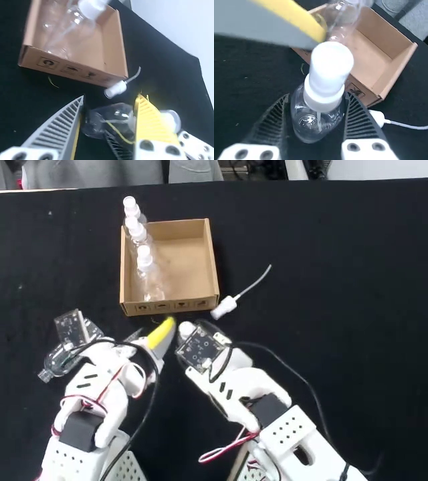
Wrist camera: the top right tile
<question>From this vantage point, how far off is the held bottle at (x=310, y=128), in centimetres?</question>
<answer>11.5 cm</answer>
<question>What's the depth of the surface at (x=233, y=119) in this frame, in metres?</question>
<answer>0.167 m</answer>
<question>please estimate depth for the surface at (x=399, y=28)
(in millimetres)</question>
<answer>368 mm</answer>
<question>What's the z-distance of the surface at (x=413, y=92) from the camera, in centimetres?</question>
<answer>27.0 cm</answer>
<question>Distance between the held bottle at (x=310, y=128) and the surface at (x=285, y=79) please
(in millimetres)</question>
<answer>109 mm</answer>
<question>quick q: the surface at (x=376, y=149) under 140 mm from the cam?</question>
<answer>Yep</answer>
